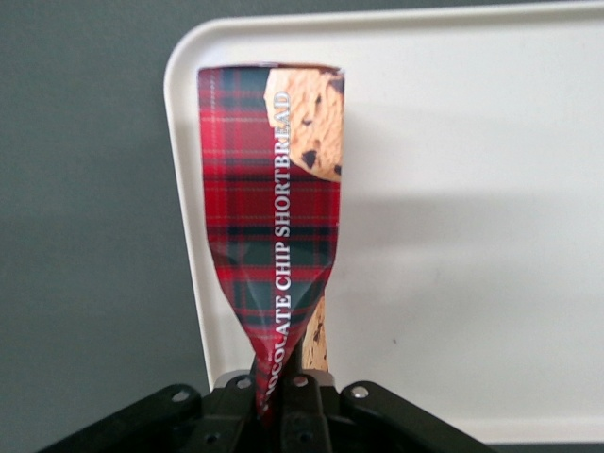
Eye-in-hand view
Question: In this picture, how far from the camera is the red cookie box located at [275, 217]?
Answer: 94 millimeters.

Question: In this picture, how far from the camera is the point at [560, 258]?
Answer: 191 millimeters.

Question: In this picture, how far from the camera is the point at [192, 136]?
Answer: 177 millimeters.

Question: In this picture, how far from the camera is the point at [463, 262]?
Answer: 192 millimeters.

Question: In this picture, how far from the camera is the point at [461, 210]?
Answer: 184 millimeters.

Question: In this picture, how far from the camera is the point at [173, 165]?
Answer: 181 millimeters.

